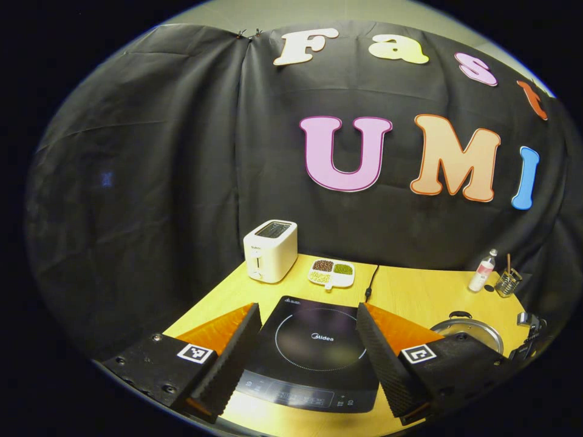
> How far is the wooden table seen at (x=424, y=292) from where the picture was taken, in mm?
It's roughly 467 mm from the lens.
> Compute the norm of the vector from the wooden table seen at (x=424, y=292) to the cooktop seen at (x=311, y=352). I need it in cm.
It's about 43.1 cm.
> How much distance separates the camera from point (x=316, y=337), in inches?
12.5 in, roughly.
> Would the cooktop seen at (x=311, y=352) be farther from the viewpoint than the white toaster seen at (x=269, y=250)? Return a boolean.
false
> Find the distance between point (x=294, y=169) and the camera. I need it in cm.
That's 66.8 cm.
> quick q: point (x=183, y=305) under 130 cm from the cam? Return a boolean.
true
